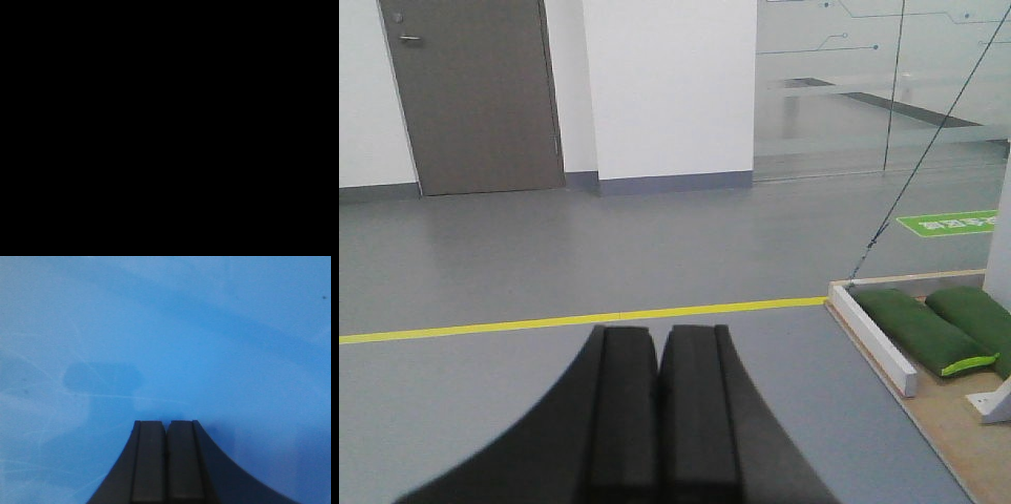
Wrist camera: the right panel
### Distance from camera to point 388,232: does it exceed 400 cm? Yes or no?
no

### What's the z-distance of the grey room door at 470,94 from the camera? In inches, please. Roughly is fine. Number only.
124

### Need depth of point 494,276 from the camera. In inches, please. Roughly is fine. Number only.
88

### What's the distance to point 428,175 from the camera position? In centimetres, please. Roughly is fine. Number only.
330

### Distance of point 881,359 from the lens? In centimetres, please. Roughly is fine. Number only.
149

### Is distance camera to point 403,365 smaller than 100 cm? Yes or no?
no

